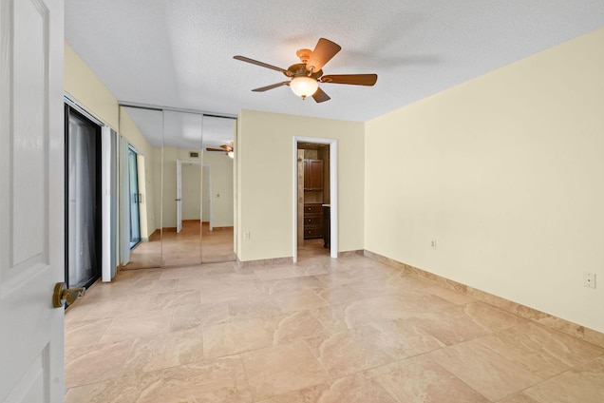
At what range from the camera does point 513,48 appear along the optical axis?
8.30ft

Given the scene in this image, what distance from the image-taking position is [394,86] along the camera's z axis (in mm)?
3410

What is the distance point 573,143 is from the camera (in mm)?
2381

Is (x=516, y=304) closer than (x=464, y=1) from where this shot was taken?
No

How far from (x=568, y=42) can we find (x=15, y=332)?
12.4ft

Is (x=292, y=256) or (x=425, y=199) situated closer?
(x=425, y=199)

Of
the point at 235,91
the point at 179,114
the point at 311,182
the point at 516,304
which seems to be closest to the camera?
the point at 516,304

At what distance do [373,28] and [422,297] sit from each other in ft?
9.11

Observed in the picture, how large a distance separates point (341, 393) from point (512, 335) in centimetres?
167

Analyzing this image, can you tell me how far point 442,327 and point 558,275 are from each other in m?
1.14

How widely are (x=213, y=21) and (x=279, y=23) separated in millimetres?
520

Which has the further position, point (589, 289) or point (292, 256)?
point (292, 256)

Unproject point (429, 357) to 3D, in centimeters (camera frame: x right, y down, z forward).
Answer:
(93, 114, 202)

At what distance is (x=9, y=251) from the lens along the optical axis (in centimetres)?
55

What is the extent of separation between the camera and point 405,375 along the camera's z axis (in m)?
1.83

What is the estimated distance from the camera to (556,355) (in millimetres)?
2068

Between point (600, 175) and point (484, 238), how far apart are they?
3.68 ft

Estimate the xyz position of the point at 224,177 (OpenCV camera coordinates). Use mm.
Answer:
(-1371, -428, 4894)

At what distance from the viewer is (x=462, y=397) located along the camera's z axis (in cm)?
164

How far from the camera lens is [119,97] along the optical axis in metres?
3.85

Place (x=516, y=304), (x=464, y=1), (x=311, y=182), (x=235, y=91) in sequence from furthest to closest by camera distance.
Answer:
(x=311, y=182) → (x=235, y=91) → (x=516, y=304) → (x=464, y=1)

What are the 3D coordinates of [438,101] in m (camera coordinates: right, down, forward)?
(1.78, -1.31, 3.63)

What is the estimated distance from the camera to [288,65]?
2872mm
